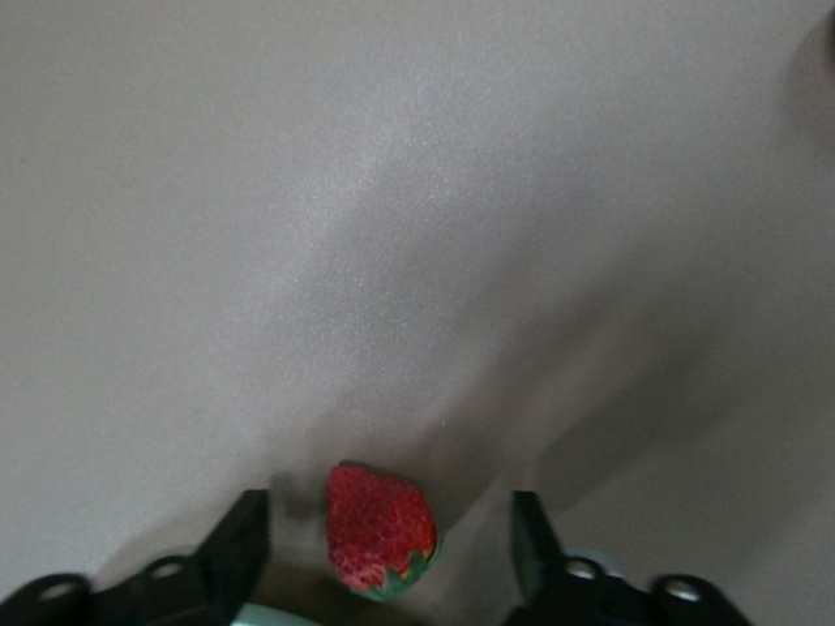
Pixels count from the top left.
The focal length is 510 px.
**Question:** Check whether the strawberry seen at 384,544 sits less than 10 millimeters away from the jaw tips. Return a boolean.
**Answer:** false

